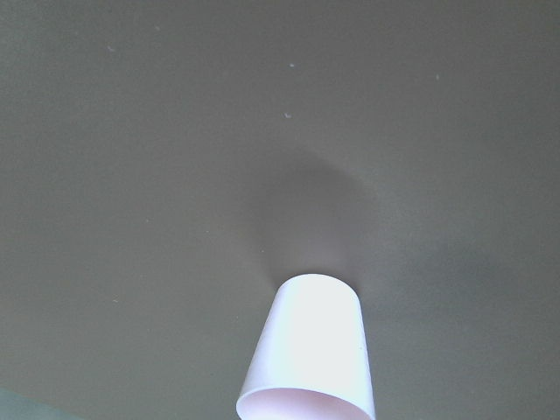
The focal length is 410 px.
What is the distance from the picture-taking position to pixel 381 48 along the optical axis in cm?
14.7

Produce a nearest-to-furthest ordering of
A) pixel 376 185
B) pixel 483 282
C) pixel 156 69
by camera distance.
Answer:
pixel 156 69 < pixel 376 185 < pixel 483 282

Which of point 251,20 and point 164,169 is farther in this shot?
point 164,169

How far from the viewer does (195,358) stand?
0.381 metres

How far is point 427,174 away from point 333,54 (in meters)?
0.071

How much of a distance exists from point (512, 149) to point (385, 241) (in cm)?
7.8

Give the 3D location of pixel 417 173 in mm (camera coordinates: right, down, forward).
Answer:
(63, -18, 186)

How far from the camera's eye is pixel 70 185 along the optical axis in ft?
0.746

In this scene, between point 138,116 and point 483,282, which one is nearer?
point 138,116

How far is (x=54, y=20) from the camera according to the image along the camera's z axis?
158 millimetres

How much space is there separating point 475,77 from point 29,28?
0.175 metres

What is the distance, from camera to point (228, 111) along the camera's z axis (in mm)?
177

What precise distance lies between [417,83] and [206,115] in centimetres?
8.9

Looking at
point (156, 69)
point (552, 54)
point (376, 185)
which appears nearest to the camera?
point (552, 54)

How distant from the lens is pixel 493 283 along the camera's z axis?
0.235 meters

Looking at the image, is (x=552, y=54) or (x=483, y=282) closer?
(x=552, y=54)

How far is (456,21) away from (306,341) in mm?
152

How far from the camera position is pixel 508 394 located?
33.8 cm

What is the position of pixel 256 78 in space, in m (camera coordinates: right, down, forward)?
(-0.009, -0.054, 0.163)

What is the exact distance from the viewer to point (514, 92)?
0.151m

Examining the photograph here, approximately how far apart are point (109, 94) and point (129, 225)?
91mm

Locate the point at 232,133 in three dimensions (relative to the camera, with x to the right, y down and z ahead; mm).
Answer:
(-22, -36, 185)

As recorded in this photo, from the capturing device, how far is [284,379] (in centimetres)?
18.5
